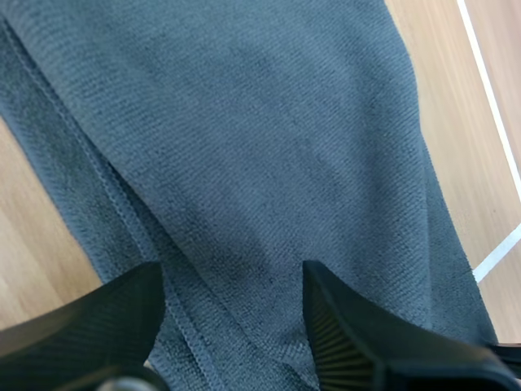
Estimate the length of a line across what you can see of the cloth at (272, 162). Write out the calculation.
Actual span: about 17.5 cm
Endpoints: (67, 226), (418, 117)
Span in pixels = sqrt((418 - 67)^2 + (226 - 117)^2) = 368 px
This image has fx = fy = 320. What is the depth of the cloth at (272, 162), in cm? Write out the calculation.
Depth = focal length * actual span / span in pixels = 320 * 17.5 / 368 = 15.2 cm
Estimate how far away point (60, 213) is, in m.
0.118
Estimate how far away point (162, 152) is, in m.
0.121
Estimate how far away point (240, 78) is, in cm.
14.6
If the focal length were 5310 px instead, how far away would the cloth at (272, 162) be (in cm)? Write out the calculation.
Depth = focal length * actual span / span in pixels = 5310 * 17.5 / 368 = 252.5 cm
